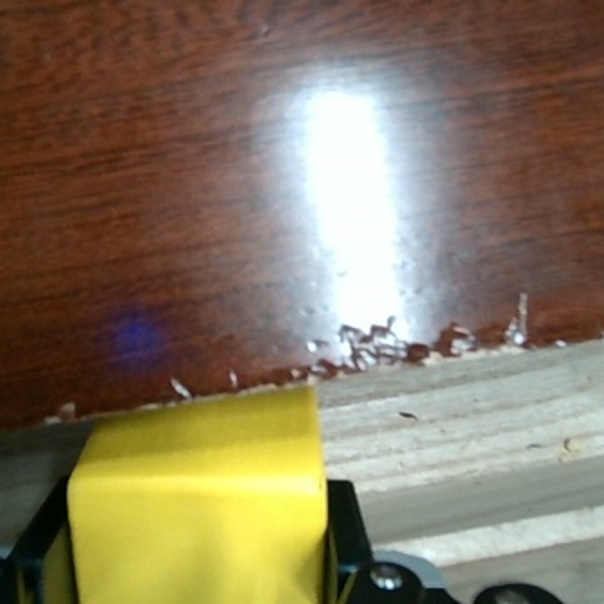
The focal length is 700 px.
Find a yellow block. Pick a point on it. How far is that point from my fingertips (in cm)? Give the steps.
Where the fingertips would meet: pixel (209, 518), depth: about 16.4 cm
Yellow block: pixel (198, 500), depth: about 12.5 cm
Ahead = object depth - fingertip depth = 12.5 - 16.4 = -3.9 cm
Right of the fingertips: about 0.0 cm
Down from the fingertips: about -1.7 cm
Total distance = sqrt(ahead^2 + right^2 + down^2) = sqrt((-3.9)^2 + 0.0^2 + (-1.7)^2) = 4.3 cm
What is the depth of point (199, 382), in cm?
13.1
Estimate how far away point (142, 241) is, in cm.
13.1
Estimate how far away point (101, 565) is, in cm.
12.9
